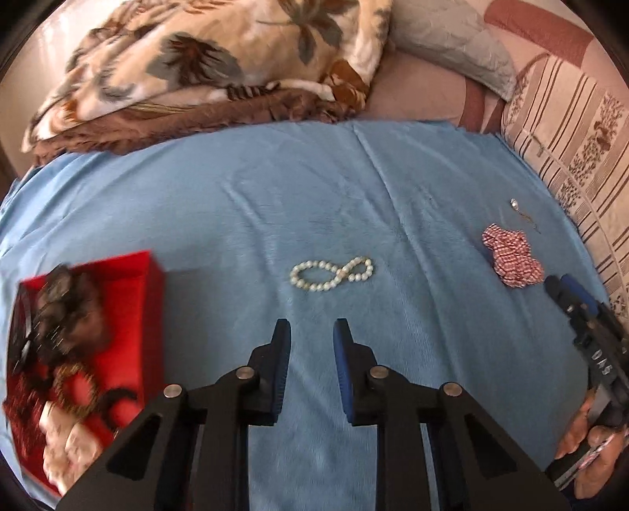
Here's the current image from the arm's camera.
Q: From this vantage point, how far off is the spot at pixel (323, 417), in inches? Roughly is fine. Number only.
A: 6
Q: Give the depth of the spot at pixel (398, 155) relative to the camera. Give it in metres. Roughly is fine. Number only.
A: 0.32
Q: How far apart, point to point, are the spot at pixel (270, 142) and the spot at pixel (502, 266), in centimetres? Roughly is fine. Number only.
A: 34
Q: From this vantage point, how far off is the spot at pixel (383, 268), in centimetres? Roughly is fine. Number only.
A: 22
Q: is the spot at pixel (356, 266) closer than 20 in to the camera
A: Yes.
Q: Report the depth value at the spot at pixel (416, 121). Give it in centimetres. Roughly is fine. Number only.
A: 41
